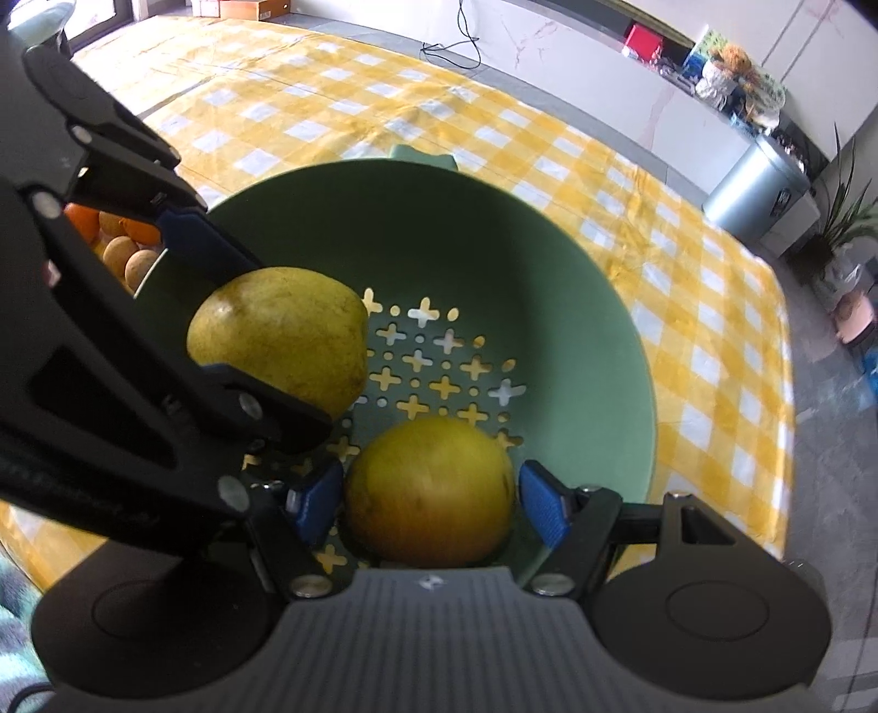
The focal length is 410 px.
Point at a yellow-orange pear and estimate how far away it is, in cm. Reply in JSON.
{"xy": [431, 487], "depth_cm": 11.9}
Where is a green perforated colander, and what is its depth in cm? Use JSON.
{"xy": [547, 263], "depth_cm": 18.3}
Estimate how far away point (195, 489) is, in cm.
5.3
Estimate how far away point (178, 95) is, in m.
0.299
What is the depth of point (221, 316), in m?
0.117
